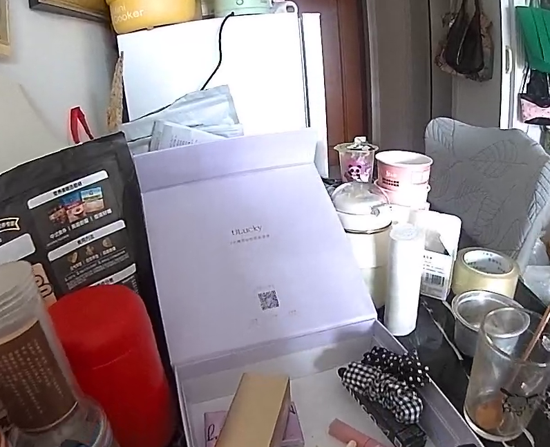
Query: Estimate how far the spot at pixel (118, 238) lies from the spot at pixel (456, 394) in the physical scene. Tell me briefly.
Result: roughly 38.8 cm
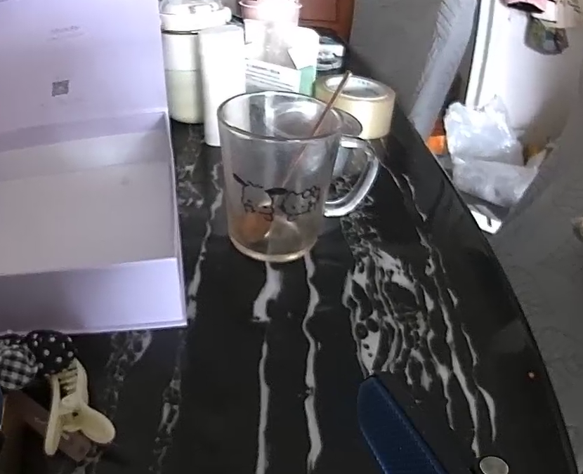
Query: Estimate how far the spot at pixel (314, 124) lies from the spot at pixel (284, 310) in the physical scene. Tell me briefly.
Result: roughly 13.7 cm
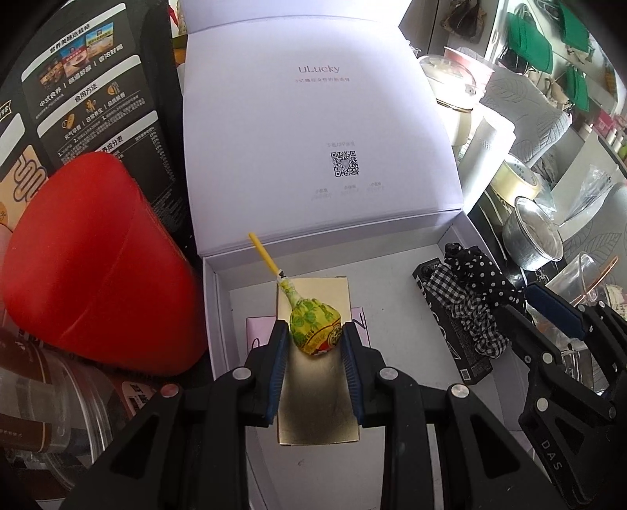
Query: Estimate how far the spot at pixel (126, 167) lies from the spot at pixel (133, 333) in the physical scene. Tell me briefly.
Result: roughly 11.7 cm
